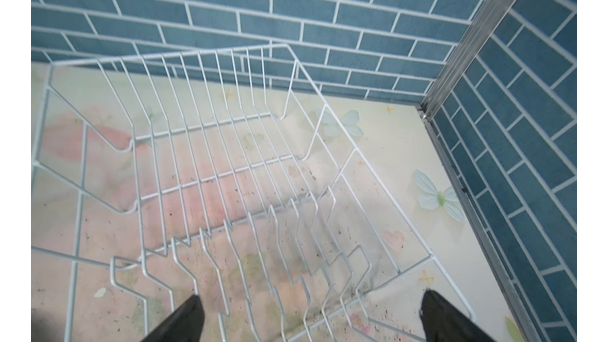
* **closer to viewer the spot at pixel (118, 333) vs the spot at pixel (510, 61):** the spot at pixel (118, 333)
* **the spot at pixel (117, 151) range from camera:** 37.3 centimeters
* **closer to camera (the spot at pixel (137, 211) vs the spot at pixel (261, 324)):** the spot at pixel (261, 324)
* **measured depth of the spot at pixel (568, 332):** 29.6 centimeters
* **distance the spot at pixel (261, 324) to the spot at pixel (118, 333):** 15.4 centimeters
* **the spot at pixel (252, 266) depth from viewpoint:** 29.8 centimeters
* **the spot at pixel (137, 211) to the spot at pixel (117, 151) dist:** 11.9 centimeters
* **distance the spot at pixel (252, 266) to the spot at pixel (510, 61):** 56.5 centimeters
